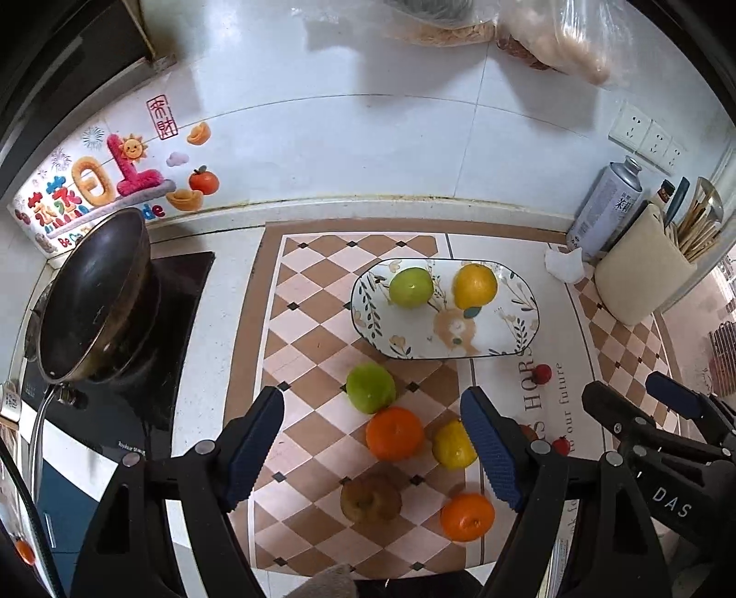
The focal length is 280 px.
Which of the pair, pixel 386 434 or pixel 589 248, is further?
pixel 589 248

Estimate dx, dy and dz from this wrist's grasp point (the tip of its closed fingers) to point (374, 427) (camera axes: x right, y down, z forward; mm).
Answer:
(5, 87, 153)

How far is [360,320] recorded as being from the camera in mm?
365

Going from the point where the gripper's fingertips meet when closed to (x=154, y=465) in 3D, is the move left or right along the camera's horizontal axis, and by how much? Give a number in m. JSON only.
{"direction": "left", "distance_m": 0.068}

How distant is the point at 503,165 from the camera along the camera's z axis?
1.262ft

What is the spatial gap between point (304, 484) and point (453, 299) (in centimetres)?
32.2

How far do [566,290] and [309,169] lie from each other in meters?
0.492

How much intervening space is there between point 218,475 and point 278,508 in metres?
0.285

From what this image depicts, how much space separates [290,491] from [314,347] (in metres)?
0.192

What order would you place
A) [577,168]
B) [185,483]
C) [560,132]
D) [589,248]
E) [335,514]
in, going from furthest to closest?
[589,248]
[577,168]
[560,132]
[335,514]
[185,483]

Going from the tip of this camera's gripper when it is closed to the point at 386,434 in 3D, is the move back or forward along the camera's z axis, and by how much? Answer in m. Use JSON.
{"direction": "forward", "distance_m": 0.144}

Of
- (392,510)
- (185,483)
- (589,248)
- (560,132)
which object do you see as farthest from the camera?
(589,248)

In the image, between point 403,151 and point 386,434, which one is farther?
point 403,151

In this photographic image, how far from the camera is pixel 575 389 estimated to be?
1.099ft

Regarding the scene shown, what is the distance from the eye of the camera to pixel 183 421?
312 mm

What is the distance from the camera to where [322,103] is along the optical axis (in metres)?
0.301

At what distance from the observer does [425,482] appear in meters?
0.287

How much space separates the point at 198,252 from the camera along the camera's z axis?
1.502 ft

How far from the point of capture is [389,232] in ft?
1.553

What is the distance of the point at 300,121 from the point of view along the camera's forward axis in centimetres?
32.4

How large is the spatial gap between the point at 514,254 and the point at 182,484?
1.744ft

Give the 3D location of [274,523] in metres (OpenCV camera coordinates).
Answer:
(-0.116, 0.255, 0.257)

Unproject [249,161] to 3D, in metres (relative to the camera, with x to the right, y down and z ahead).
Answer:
(-0.195, -0.242, 0.374)

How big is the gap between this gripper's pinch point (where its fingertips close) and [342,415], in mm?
221

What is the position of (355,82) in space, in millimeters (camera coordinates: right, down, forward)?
(-19, -299, 275)

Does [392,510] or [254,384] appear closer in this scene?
[392,510]

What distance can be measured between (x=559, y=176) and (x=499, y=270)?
0.758 ft
